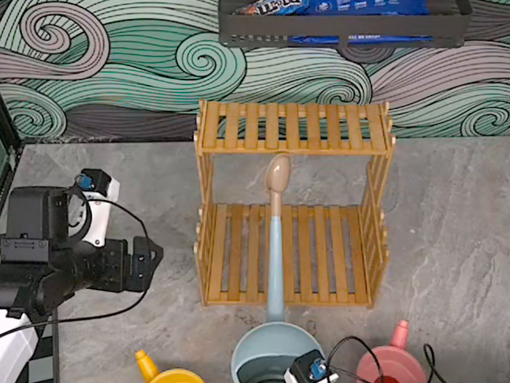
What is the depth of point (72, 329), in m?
0.957
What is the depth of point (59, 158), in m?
1.211
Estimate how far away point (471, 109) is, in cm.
121.9
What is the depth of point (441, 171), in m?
1.194
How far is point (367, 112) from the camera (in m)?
0.888
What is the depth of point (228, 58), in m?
1.133
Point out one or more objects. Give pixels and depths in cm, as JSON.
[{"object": "M&M candy bag", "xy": [293, 1], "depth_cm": 93.4}]
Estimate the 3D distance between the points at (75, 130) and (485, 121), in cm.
89.5
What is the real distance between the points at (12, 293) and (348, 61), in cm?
81.5
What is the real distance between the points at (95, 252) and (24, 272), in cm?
14.5
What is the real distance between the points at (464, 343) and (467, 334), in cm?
2.0
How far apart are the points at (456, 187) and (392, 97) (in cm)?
22.7
